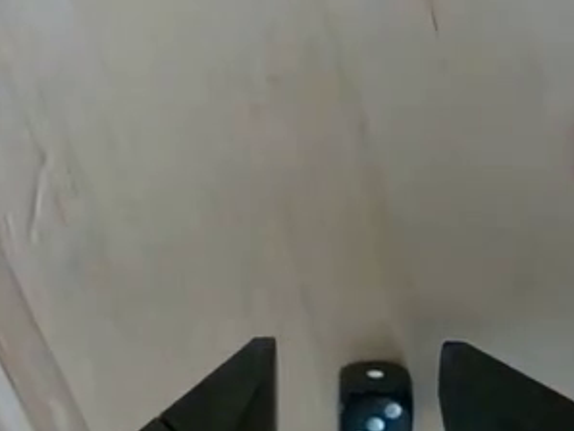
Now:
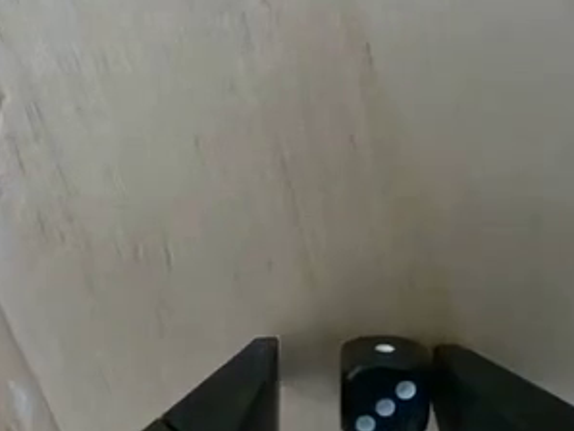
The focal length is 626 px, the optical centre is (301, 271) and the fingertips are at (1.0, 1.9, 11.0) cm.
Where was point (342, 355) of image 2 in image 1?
[339, 380]
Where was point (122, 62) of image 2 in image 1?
[150, 127]
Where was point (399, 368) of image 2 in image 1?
[387, 391]
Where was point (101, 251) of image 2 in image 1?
[129, 287]
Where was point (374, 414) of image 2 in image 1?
out of view
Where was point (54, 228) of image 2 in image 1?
[89, 268]
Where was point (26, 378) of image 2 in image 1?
[64, 396]
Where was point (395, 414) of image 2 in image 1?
out of view
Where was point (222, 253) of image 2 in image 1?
[232, 289]
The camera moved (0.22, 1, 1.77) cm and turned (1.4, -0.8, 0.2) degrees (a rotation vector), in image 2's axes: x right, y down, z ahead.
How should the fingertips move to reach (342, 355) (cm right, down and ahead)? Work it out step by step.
In image 1: (339, 380)
Lens distortion: small
Corrected for the turn = (339, 380) rotated by (-1.4, 0.8, -0.2) degrees = (348, 396)
Disparity in y = 396 - 355 = 41 px
Pixels from centre = 396 - 271 = 125 px
Depth = (focal length * move down - pixels from centre * move ahead) / disparity = (626 * 1 - 125 * 1.77) / 41 = (626 - 221.25) / 41 = 404.75 / 41 = 9.9 cm
Right of the camera = (x - centre x) * depth / focal length = (342 - 301) * 9.9 / 626 = 0.6 cm
Down from the camera = (y - centre y) * depth / focal length = (355 - 271) * 9.9 / 626 = 1.3 cm
Offset = (right, down, depth) - fingertips = (0.6, 1.3, 9.9) - (1.0, 1.9, 11.0) = (-0.4, -0.6, -1.1) cm
If I closed now, would that point be between the fingertips? yes
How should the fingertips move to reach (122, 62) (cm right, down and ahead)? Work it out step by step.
In image 1: (150, 127)
Lens distortion: small
Corrected for the turn = (150, 127) rotated by (-1.4, 0.8, -0.2) degrees = (160, 144)
Disparity in y = 144 - 62 = 82 px
Pixels from centre = 144 - 271 = -127 px
Depth = (focal length * move down - pixels from centre * move ahead) / disparity = (626 * 1 - (-127) * 1.77) / 82 = (626 - (-224.79)) / 82 = 850.79 / 82 = 10.4 cm
Right of the camera = (x - centre x) * depth / focal length = (122 - 301) * 10.4 / 626 = -3.0 cm
Down from the camera = (y - centre y) * depth / focal length = (62 - 271) * 10.4 / 626 = -3.5 cm
Offset = (right, down, depth) - fingertips = (-3.0, -3.5, 10.4) - (1.0, 1.9, 11.0) = (-4.0, -5.4, -0.6) cm
If I closed now, would that point be between the fingertips? no
